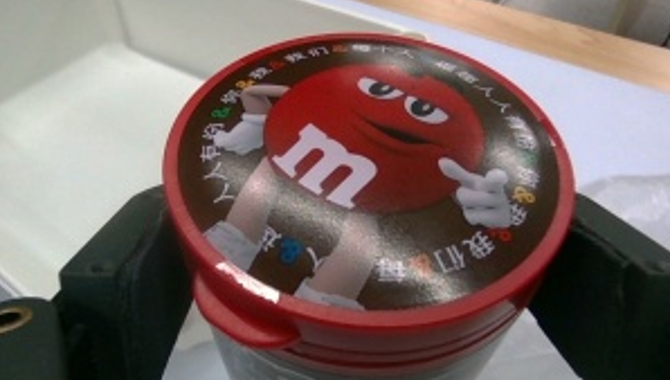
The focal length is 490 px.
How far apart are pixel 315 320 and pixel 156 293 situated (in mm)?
31

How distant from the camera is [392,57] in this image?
98mm

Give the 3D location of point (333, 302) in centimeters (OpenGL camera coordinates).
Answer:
(0.0, -1.5, -6.5)

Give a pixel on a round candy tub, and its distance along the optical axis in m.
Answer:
[363,221], 0.073 m

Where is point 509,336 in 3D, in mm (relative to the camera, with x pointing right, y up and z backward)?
(78, -66, -219)

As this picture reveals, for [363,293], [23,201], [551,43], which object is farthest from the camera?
[551,43]

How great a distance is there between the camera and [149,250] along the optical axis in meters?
0.075

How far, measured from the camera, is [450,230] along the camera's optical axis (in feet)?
0.240

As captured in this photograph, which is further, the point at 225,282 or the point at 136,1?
the point at 136,1

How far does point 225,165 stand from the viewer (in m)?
0.080

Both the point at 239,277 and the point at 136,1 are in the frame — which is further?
the point at 136,1

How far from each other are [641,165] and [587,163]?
30 millimetres

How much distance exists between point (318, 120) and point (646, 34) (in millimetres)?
1876

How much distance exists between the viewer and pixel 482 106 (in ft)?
0.296

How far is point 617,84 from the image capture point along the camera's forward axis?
35.0 centimetres

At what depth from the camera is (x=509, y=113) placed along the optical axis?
89 mm

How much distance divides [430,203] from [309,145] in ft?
0.074

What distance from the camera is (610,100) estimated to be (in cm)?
33.8
